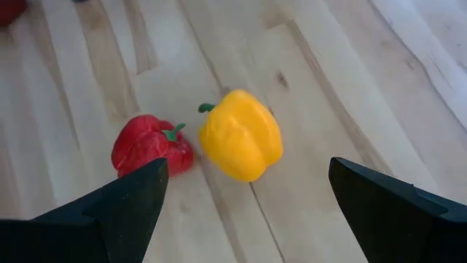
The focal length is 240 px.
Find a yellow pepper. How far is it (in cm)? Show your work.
Position in the image: (241, 135)
Endpoints: (214, 106), (268, 166)
Size in the image = sqrt((268 - 214)**2 + (166 - 106)**2) = 81 px
Physical size ~ 7.2 cm
Depth = focal length * physical size / size in the image = 240 * 7.2 / 81 = 21.3 cm
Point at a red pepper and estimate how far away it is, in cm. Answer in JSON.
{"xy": [149, 146], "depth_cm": 22.0}
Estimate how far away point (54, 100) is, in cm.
31.1
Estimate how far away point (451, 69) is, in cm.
26.2
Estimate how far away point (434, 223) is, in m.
0.059
